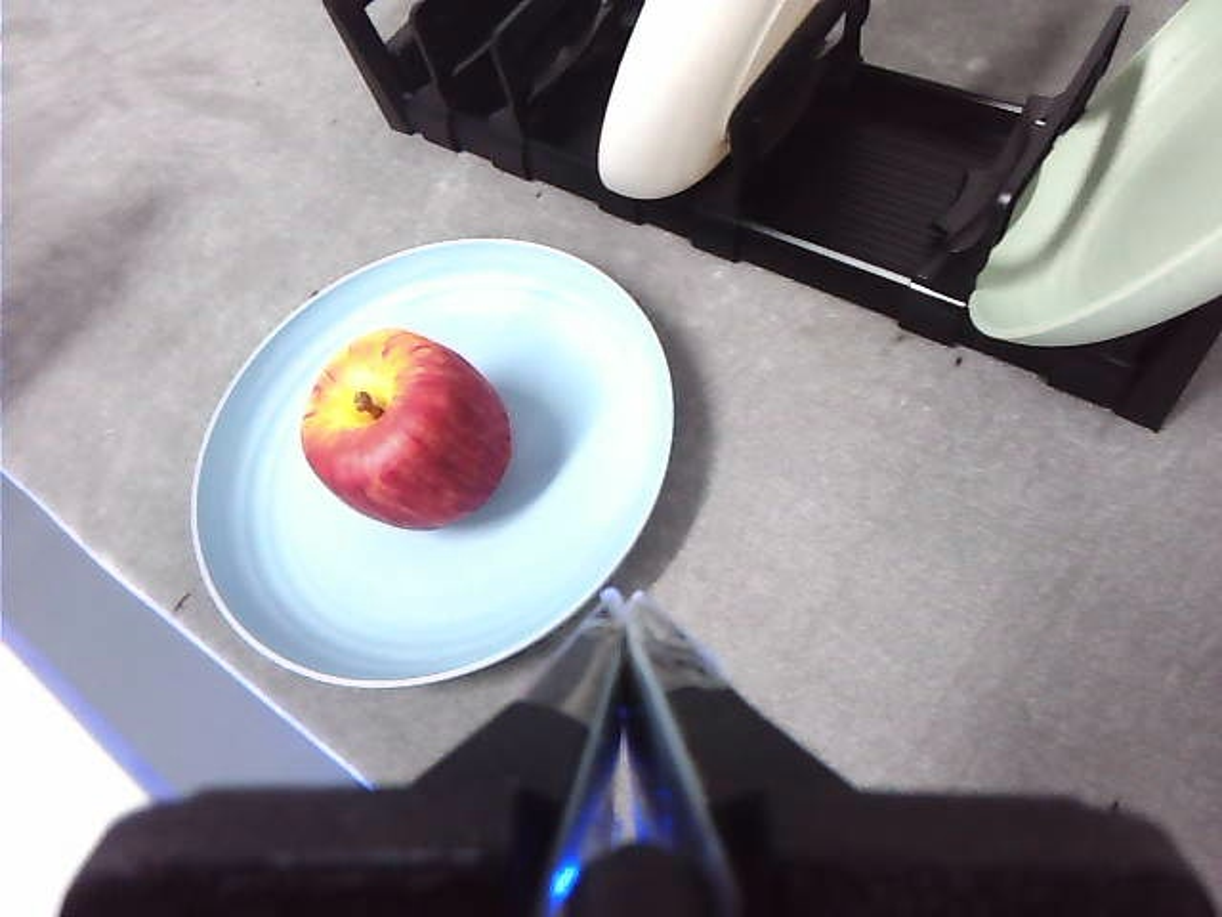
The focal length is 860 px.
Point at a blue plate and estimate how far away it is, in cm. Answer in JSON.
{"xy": [552, 384], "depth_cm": 37.3}
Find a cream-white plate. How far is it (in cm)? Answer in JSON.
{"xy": [676, 86], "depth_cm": 27.2}
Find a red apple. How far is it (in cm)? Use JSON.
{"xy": [407, 428], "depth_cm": 29.3}
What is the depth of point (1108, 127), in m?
0.35
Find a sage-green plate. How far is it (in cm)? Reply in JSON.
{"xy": [1127, 182], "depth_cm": 33.4}
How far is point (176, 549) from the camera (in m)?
0.38
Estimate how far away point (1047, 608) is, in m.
0.29
